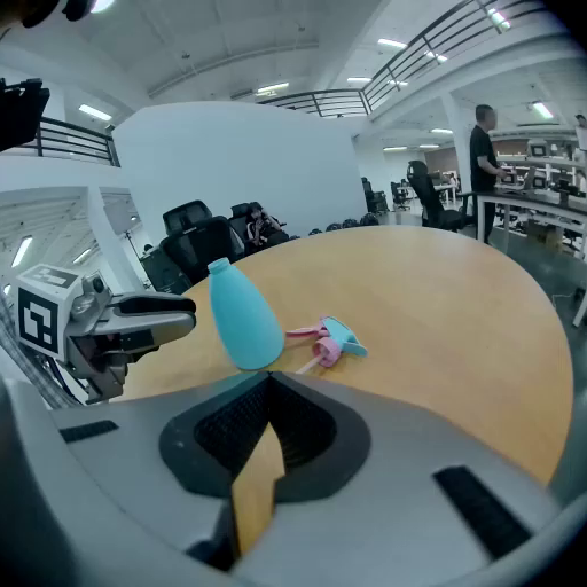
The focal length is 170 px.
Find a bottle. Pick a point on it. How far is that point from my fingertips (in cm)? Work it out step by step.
Where the fingertips would meet: pixel (258, 369), depth ≈ 10.7 cm
Bottle: pixel (249, 330), depth ≈ 20.6 cm
Ahead = object depth - fingertip depth = 20.6 - 10.7 = 9.9 cm
Right of the fingertips ≈ -1.7 cm
Down from the fingertips ≈ -0.1 cm
Distance = sqrt(ahead^2 + right^2 + down^2) = sqrt(9.9^2 + (-1.7)^2 + (-0.1)^2) = 10.0 cm
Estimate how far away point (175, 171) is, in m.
2.10
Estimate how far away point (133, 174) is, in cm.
204.3
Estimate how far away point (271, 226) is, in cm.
210.5
